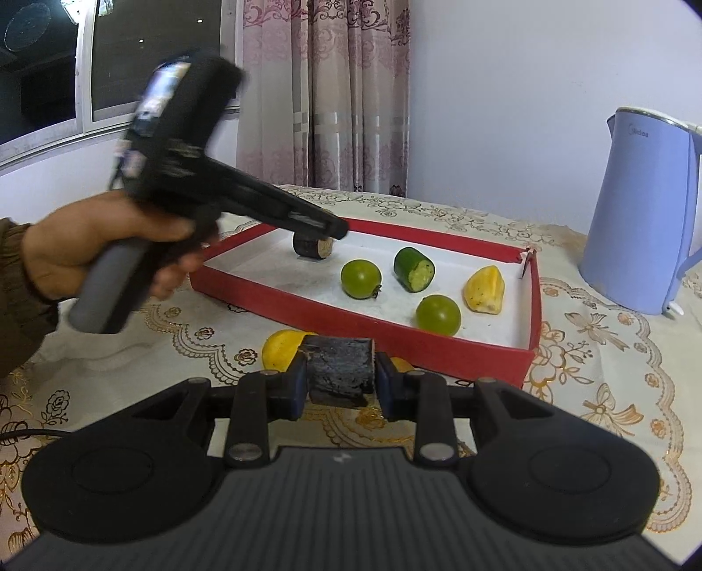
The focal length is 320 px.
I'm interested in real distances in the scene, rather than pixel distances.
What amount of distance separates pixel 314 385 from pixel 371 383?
2.3 cm

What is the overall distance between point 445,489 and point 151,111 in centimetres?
20.1

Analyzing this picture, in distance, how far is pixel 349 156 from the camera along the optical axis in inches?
40.74

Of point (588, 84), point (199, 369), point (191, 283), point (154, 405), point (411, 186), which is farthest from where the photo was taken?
point (411, 186)

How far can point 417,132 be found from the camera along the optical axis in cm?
123.5

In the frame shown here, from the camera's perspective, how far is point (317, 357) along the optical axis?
0.128 m

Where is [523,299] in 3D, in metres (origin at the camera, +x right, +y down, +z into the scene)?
(0.172, 0.020, 0.274)

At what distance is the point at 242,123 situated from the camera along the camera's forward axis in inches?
38.58

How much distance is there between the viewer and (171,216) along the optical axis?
16.1 centimetres

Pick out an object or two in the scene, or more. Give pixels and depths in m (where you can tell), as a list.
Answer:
- yellow wedge (485, 290): 0.266 m
- blue kettle (645, 211)
- yellow fruit (283, 347): 0.208 m

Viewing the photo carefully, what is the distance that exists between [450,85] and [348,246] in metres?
1.014

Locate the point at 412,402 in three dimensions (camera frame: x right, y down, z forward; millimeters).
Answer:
(21, 37, 91)

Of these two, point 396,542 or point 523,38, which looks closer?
point 396,542

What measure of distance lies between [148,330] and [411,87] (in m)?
1.324

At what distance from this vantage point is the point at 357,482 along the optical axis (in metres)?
0.049

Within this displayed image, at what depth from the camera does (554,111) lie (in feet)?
2.476

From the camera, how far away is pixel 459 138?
1.092 m

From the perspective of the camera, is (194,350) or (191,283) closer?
(194,350)
